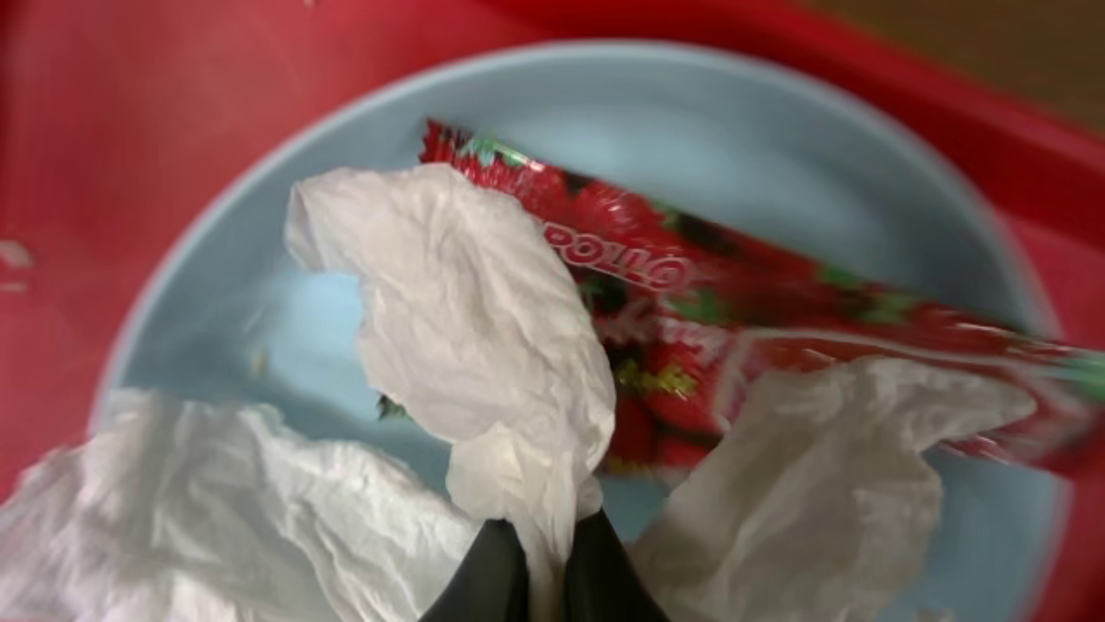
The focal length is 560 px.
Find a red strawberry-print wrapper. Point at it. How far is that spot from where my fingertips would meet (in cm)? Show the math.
Where the fingertips would meet: at (547, 511), depth ≈ 9.5 cm
Red strawberry-print wrapper: at (719, 310), depth ≈ 11.0 cm
Forward = object depth - fingertip depth = 11.0 - 9.5 = 1.5 cm
Right of the fingertips ≈ 3.3 cm
Down from the fingertips ≈ -3.4 cm
Straight-line distance = sqrt(forward^2 + right^2 + down^2) = sqrt(1.5^2 + 3.3^2 + (-3.4)^2) = 5.0 cm
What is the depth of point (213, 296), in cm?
10.5
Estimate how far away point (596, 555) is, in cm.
6.7
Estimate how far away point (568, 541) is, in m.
0.074
